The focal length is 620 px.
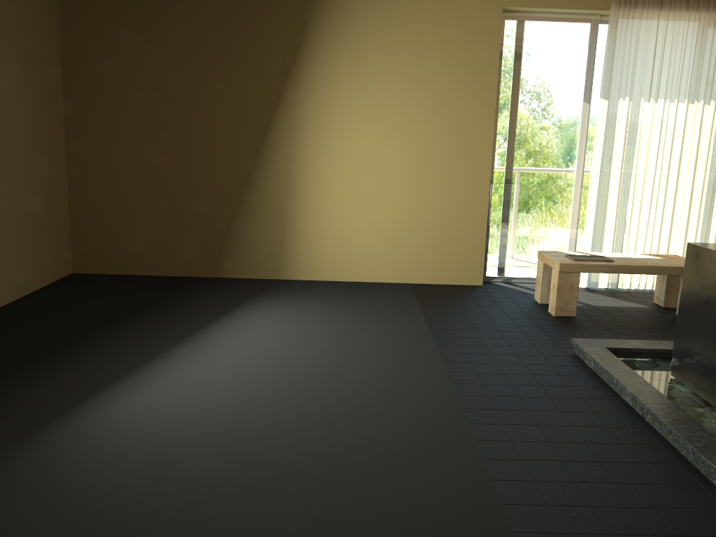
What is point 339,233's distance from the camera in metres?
5.34

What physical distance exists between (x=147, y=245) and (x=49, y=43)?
175 centimetres

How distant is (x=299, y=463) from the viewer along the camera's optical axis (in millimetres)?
2351

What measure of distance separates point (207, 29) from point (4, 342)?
2.87m

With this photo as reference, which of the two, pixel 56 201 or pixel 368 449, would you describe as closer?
pixel 368 449

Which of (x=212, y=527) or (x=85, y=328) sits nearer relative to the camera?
(x=212, y=527)

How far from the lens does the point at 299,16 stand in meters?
5.00

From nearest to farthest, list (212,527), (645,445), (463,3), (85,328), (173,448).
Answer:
(212,527)
(173,448)
(645,445)
(85,328)
(463,3)

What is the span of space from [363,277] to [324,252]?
0.41 metres

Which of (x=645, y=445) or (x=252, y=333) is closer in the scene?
(x=645, y=445)

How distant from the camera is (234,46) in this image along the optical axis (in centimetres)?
504

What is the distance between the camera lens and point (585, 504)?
2.15m

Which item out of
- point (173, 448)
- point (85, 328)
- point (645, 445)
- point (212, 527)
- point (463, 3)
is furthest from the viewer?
point (463, 3)

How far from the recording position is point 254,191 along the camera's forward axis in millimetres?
5263

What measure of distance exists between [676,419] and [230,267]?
12.2 ft

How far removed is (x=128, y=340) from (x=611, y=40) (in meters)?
4.31

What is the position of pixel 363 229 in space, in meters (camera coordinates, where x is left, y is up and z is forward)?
(-0.05, 0.25, 5.34)

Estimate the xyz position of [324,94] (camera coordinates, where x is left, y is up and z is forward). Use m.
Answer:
(0.27, 1.36, 5.12)

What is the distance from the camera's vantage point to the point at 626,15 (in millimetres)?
5001

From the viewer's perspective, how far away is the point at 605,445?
2578mm

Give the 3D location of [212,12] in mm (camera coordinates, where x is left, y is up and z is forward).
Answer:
(1168, 1986, 4990)

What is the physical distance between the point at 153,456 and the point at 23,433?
0.59 metres

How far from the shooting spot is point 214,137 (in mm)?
5173
